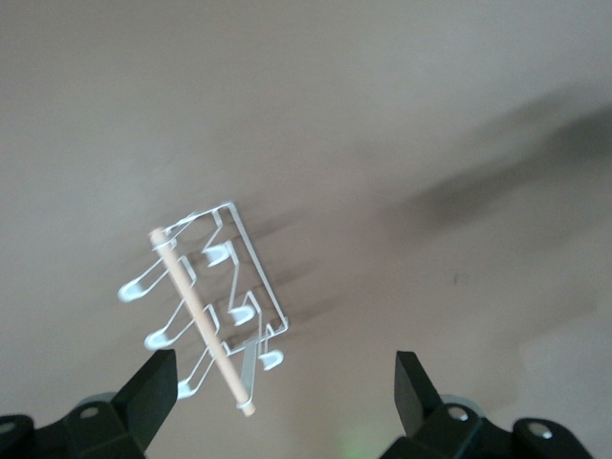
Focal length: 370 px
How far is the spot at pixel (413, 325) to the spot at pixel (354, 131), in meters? 0.345 meters.
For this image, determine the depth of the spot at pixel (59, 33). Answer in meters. 0.505 meters.
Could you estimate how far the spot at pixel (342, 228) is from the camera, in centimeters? 59.9 centimeters.
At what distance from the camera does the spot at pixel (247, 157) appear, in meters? 0.562 meters.
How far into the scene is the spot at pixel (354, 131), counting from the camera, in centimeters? 57.2 centimeters.
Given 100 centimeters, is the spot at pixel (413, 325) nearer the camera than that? Yep.
